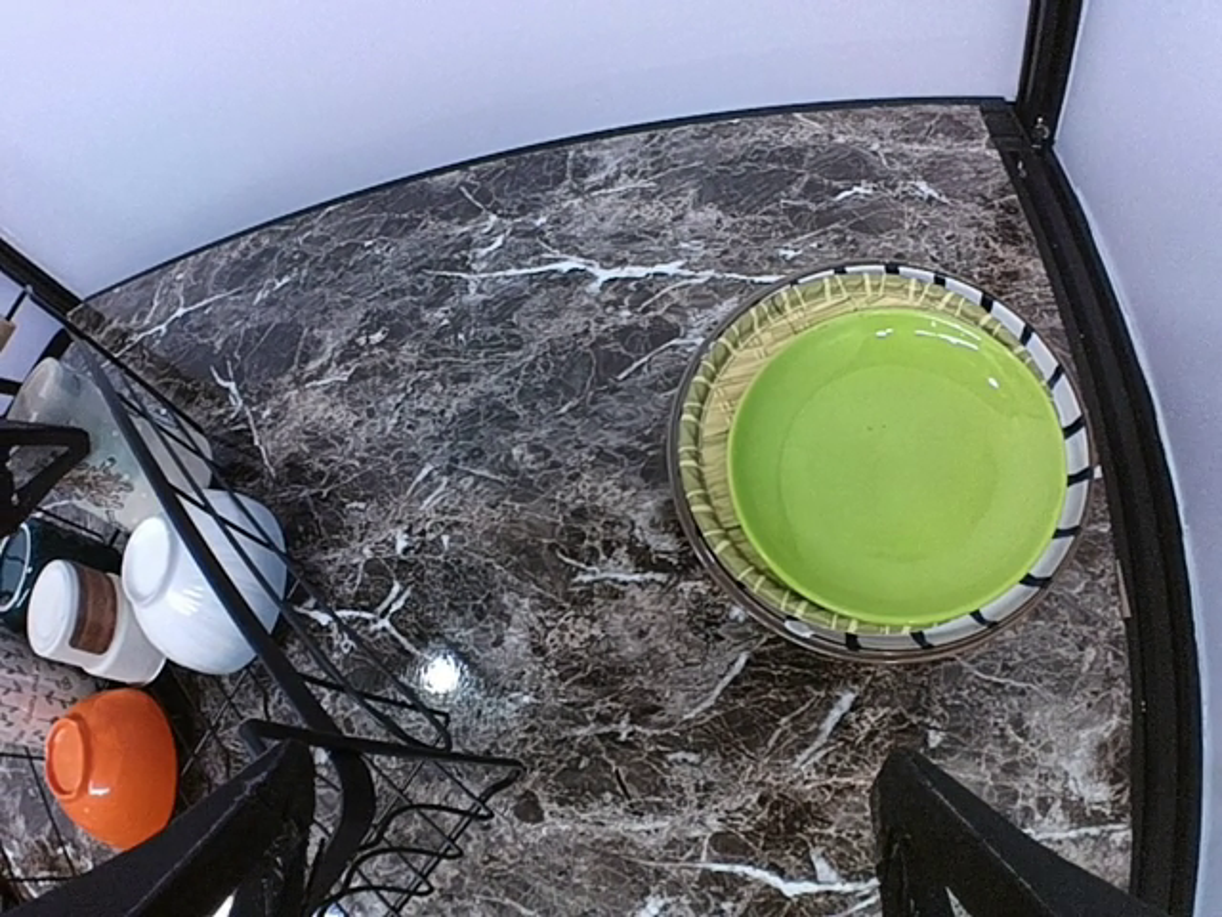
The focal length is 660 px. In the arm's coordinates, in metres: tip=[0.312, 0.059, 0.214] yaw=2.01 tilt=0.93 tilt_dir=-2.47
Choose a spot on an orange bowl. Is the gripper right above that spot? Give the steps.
Orange bowl: at (111, 763)
Where the gripper would land: (730, 763)
Offset right in the image ≈ -0.353 m
Offset up in the image ≈ -0.032 m
Image right, in the arm's axes = (cos(yaw), sin(yaw)) = (cos(2.01), sin(2.01)) = (-0.425, 0.905)
Image up, in the arm's axes = (-sin(yaw), cos(yaw)) = (-0.905, -0.425)
Move = offset right × image right + offset up × image up = -0.353 × (-0.425, 0.905) + (-0.032) × (-0.905, -0.425) = (0.179, -0.306) m
Goal = tip + move = (0.312, 0.059) + (0.179, -0.306) = (0.491, -0.247) m
Length of the move = √(0.179² + (-0.306)²) = 0.355 m
Lined up (within 0.02 m)? 0.355 ≥ 0.02, so no
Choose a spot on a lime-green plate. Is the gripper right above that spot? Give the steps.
Lime-green plate: at (898, 449)
Where the gripper would land: (730, 763)
Offset right in the image ≈ 0.087 m
Offset up in the image ≈ 0.125 m
Image right, in the arm's axes = (cos(yaw), sin(yaw)) = (cos(2.01), sin(2.01)) = (-0.425, 0.905)
Image up, in the arm's axes = (-sin(yaw), cos(yaw)) = (-0.905, -0.425)
Move = offset right × image right + offset up × image up = 0.087 × (-0.425, 0.905) + 0.125 × (-0.905, -0.425) = (-0.150, 0.026) m
Goal = tip + move = (0.312, 0.059) + (-0.150, 0.026) = (0.162, 0.085) m
Length of the move = √((-0.150)² + 0.026²) = 0.152 m
Lined up (within 0.02 m)? 0.152 ≥ 0.02, so no
